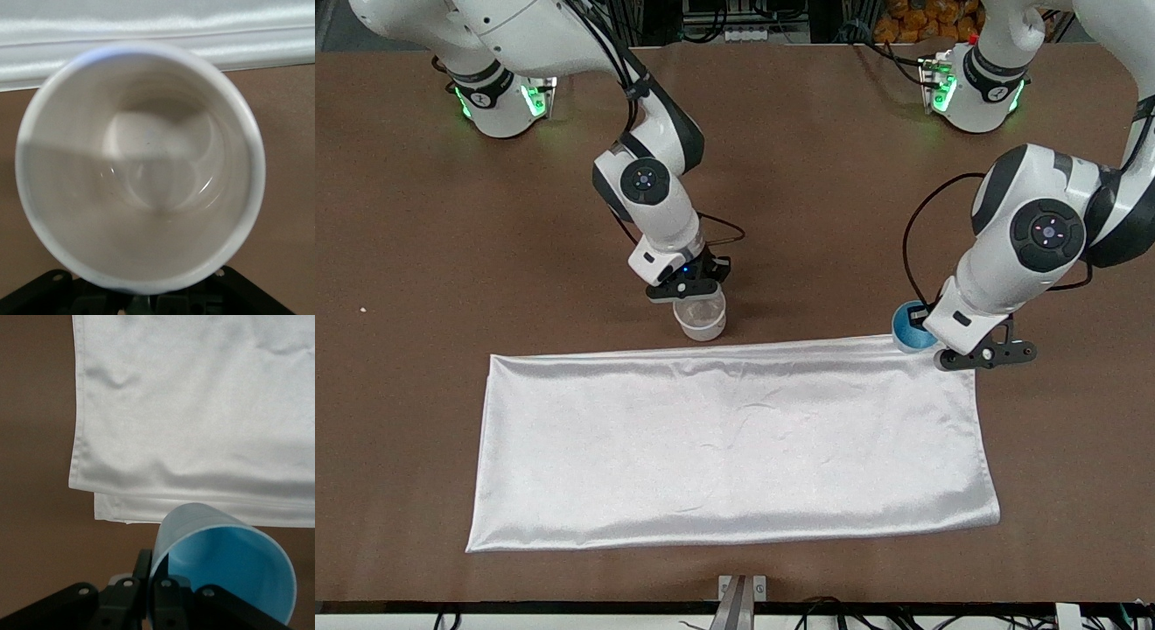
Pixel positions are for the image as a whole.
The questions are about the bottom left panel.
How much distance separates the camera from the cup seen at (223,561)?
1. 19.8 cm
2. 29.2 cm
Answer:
1
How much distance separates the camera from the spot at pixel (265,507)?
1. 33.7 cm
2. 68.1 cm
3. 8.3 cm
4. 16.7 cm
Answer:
1
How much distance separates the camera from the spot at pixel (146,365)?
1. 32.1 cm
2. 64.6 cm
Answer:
1
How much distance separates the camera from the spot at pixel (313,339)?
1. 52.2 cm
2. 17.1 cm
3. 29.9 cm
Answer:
3
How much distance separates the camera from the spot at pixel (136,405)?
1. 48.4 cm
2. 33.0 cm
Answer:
2
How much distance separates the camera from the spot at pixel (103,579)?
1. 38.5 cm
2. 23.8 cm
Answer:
1
